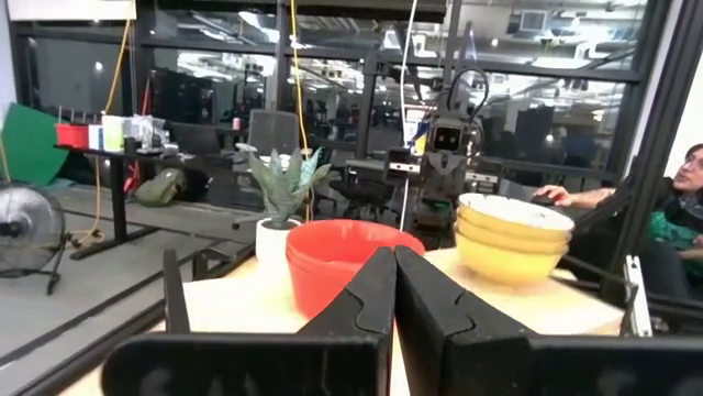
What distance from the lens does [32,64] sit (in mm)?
4521

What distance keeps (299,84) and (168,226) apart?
82.18 inches

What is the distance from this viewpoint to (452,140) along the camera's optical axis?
571 millimetres

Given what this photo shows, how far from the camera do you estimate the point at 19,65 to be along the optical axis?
442.6 centimetres

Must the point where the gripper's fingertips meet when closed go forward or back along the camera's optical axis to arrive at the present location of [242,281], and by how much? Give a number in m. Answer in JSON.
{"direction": "forward", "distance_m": 0.248}

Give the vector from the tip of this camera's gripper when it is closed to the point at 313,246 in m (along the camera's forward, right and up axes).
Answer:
(0.243, -0.051, -0.026)

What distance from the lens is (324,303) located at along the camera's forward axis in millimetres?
281

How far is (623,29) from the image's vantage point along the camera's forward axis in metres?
3.283

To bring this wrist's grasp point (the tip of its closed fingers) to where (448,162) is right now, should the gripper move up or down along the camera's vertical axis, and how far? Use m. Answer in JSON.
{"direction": "up", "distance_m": 0.079}

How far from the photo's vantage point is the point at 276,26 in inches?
159.11

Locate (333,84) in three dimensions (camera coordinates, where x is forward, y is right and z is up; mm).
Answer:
(4069, -242, 1347)

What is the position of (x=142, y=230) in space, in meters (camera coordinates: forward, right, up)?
(3.450, -2.078, -0.281)

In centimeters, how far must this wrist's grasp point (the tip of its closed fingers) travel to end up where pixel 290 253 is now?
20.7

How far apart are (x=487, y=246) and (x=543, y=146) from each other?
3789mm

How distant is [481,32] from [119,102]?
4.357 m

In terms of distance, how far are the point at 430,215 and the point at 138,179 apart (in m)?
4.928

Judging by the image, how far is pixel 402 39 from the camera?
3.853m

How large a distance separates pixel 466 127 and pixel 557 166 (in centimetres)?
360.1

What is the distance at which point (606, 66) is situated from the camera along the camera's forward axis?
336.9 centimetres

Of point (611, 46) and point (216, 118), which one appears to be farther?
point (216, 118)

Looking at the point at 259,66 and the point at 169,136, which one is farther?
the point at 259,66

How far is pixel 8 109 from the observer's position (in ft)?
13.701

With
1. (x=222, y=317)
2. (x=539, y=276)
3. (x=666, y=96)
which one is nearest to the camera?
(x=222, y=317)

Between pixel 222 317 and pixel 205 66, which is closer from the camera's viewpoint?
pixel 222 317

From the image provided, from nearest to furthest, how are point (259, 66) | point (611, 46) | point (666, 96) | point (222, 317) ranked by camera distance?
1. point (222, 317)
2. point (666, 96)
3. point (611, 46)
4. point (259, 66)

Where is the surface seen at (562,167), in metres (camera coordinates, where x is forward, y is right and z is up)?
(3.617, 2.140, 0.348)

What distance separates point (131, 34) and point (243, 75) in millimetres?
1535
